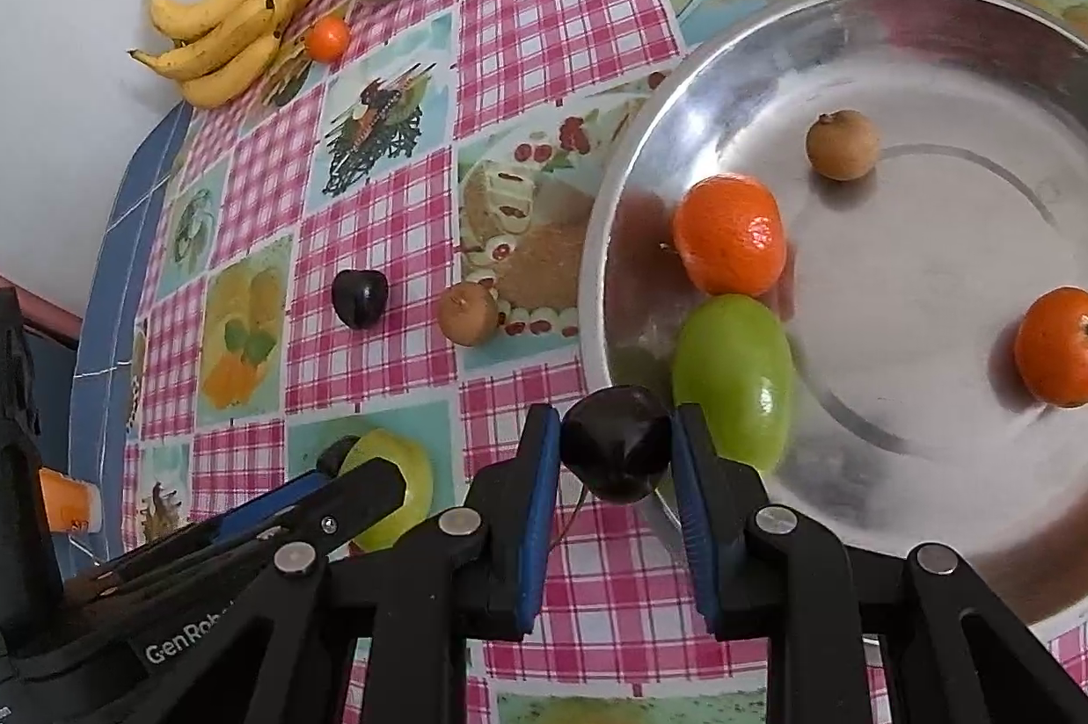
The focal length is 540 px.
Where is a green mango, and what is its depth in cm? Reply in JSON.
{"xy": [731, 365], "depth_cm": 14.7}
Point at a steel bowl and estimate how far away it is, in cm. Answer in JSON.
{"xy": [1024, 175], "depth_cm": 15.6}
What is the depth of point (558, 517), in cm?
18.2
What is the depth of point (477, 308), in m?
0.202
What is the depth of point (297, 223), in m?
0.302
